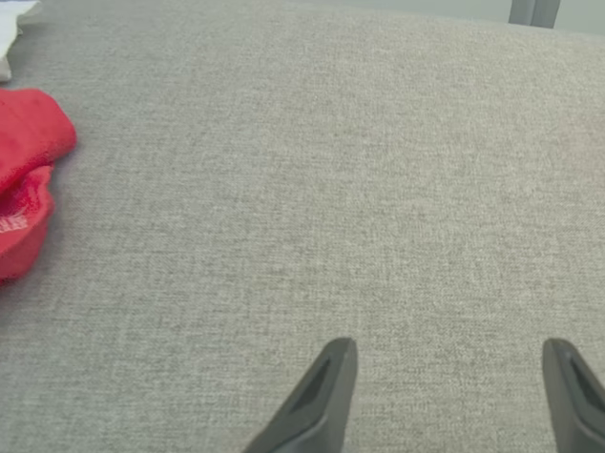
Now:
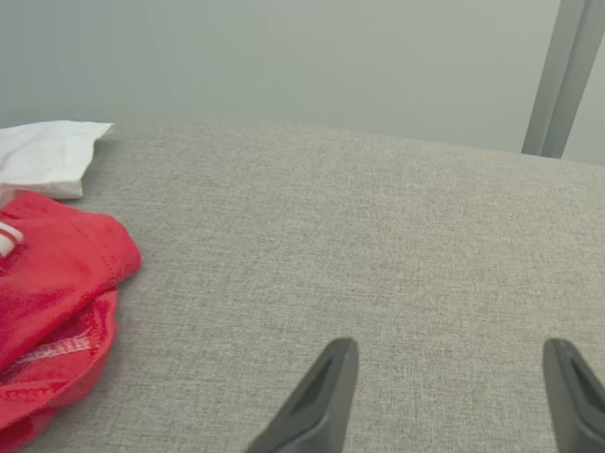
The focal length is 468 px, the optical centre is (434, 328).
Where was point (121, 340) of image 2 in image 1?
[62, 217]
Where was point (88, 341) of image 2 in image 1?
[25, 220]
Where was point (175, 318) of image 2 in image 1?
[119, 192]
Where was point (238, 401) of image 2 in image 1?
[193, 271]
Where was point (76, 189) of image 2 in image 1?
[3, 69]
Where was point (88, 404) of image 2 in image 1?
[30, 282]
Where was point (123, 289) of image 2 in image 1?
[60, 166]
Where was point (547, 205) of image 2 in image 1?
[529, 68]
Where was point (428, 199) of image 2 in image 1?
[397, 64]
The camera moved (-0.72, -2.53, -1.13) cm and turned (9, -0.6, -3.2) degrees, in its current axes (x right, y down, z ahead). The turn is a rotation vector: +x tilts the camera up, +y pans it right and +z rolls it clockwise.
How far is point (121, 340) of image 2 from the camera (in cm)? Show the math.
Match in image 1: (62, 217)
Lens distortion: too large to triangulate
Estimated depth ≈ 17.8 cm
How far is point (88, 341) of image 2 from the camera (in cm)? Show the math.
Match in image 1: (25, 220)
Lens distortion: too large to triangulate
Estimated depth ≈ 17.4 cm
